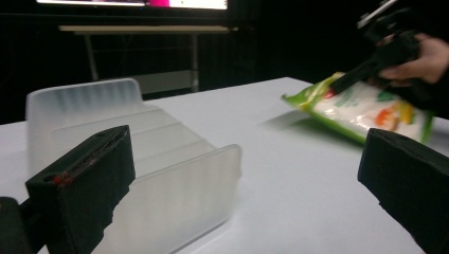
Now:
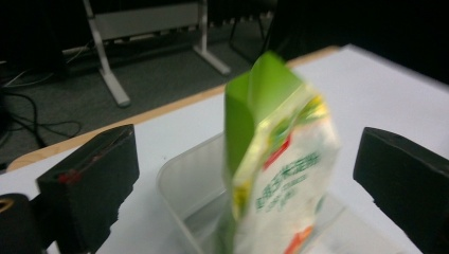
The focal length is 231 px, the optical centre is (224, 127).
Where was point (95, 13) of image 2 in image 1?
[101, 78]
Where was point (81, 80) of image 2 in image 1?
hidden
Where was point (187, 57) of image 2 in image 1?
hidden
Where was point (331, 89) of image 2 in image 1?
[254, 98]
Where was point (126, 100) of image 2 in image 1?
hidden
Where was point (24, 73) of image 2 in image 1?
hidden
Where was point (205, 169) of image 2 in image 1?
[87, 108]
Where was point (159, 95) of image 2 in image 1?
hidden
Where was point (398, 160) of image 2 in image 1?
on the gripper
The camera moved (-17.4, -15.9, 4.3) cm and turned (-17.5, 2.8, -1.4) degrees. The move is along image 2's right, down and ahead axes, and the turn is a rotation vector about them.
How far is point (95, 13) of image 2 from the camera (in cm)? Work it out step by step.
In image 1: (101, 78)
Lens distortion: small
With the camera's turn undone = (101, 78) rotated by (17.5, -2.8, 1.4) degrees = (71, -10)
Shift in x = 71 − 95 = -24 px
Pixels from centre = 71 − 224 = -153 px
Depth = (focal length × move right − pixels from centre × move ahead) / shift = (231 × (-17.4) − (-153) × 4.3) / (-24) = (-4019.4 − (-657.9)) / (-24) = -3361.5 / (-24) = 140.1 cm
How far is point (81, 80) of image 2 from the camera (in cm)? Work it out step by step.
In image 1: hidden, so can't triangulate
Estimated depth ≈ 155.8 cm
